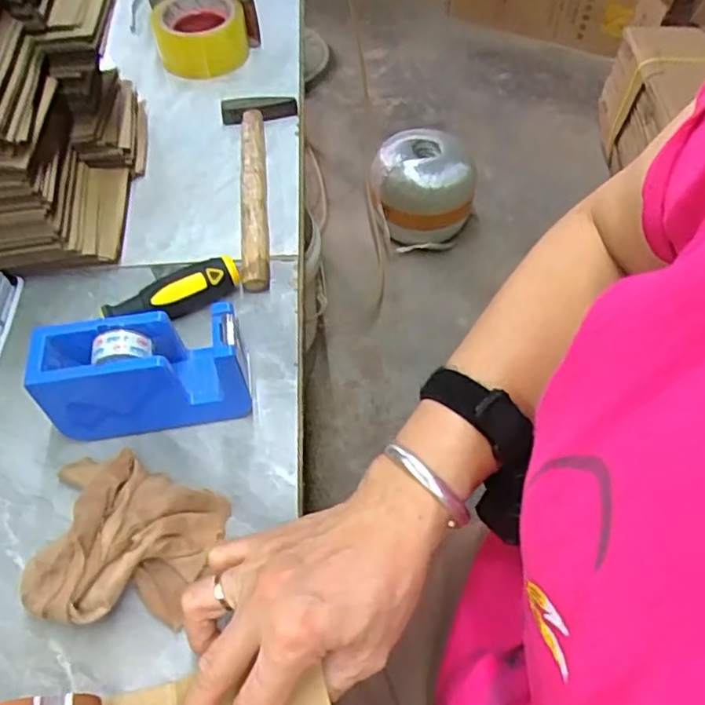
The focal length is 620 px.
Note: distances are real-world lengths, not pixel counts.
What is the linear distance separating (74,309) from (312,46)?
149.1cm

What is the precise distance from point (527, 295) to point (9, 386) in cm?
37.0

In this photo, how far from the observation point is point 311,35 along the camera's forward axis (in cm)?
175.7

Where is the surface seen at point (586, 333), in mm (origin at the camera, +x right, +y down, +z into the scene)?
(83, -7, 220)

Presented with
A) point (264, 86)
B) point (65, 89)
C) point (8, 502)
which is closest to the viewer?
point (8, 502)

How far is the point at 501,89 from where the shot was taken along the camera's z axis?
178.0 cm

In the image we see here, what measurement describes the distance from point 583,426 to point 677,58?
149.1 centimetres

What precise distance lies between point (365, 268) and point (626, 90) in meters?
0.740

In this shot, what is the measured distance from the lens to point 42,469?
0.423 m

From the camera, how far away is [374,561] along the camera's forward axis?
31.4 cm

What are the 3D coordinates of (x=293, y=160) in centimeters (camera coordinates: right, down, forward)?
(-5.7, -18.4, 59.8)

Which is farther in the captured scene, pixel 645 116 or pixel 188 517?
pixel 645 116

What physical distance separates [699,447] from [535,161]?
5.412 feet

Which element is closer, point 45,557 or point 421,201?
point 45,557

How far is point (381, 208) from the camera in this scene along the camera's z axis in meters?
1.385

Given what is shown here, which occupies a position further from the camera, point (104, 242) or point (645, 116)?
point (645, 116)

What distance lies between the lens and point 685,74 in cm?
135.5

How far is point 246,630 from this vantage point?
1.015ft

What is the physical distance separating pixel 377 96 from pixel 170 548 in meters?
1.642

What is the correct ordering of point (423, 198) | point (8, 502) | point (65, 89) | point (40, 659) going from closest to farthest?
point (40, 659), point (8, 502), point (65, 89), point (423, 198)

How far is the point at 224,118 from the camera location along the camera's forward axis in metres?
0.621

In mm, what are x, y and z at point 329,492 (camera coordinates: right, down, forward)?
(-42, 252, 1118)

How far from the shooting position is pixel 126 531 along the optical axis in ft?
1.186
